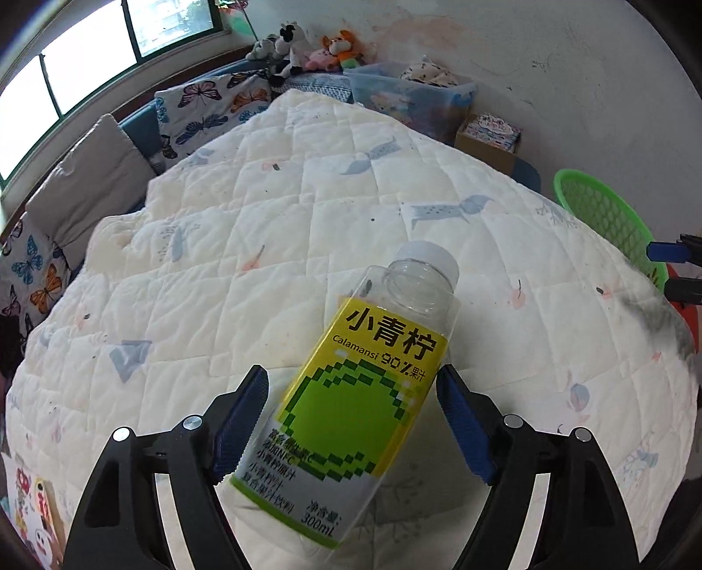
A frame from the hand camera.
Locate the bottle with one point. (351,395)
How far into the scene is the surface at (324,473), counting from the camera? Roughly 8.2 cm.
